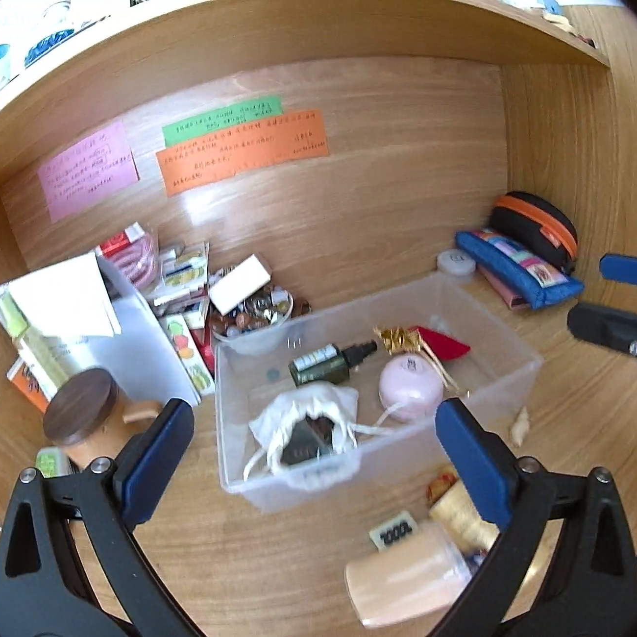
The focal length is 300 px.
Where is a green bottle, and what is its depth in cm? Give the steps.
Pixel: (326, 365)
Endpoints: (289, 368), (363, 361)
Span in the image = sqrt((363 - 289)^2 + (368 - 361)^2) = 74 px
Actual span: about 7.8 cm
Depth = focal length * actual span / span in the image = 300 * 7.8 / 74 = 31.6 cm
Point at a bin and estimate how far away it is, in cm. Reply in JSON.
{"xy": [502, 387], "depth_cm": 18.9}
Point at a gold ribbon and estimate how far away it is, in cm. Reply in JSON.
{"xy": [402, 338], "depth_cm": 27.9}
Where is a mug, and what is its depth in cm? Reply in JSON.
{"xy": [85, 417], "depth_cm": 17.6}
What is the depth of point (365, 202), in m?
0.390
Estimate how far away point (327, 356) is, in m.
0.295
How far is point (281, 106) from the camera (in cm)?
29.4
